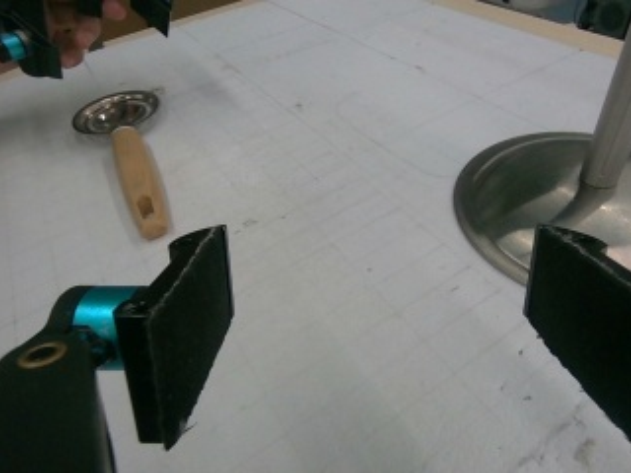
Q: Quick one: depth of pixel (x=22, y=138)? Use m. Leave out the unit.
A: 0.391
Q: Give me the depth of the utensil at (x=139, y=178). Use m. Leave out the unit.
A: 0.288
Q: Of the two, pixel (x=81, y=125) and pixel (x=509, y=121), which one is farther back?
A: pixel (x=81, y=125)
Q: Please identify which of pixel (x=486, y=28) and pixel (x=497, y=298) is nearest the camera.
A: pixel (x=497, y=298)
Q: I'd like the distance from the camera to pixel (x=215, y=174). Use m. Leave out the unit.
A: 0.309
